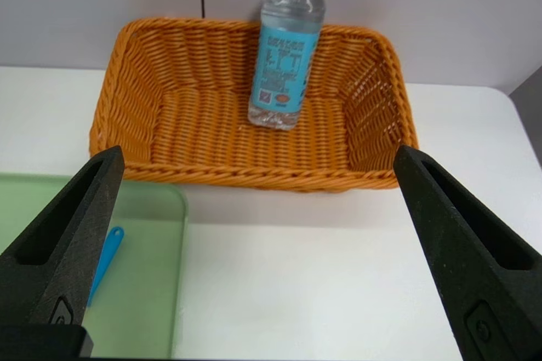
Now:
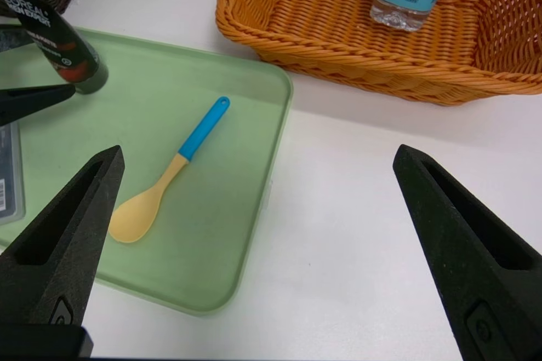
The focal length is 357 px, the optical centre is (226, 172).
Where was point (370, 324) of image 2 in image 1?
out of view
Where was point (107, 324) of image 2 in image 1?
out of view
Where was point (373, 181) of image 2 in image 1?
[284, 285]
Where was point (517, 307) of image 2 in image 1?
on the gripper
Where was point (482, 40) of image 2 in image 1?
[350, 127]
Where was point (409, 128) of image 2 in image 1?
[306, 221]
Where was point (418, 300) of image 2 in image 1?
out of view
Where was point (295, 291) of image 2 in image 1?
out of view
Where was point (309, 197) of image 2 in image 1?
[225, 318]
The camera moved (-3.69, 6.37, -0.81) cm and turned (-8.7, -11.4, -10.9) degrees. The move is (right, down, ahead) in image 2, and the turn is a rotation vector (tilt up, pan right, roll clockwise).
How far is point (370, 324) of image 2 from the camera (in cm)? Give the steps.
Match in image 1: out of view, so can't triangulate
Estimated depth ~ 30.4 cm
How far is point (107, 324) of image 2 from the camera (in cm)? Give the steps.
Match in image 1: out of view, so can't triangulate
Estimated depth ~ 32.4 cm
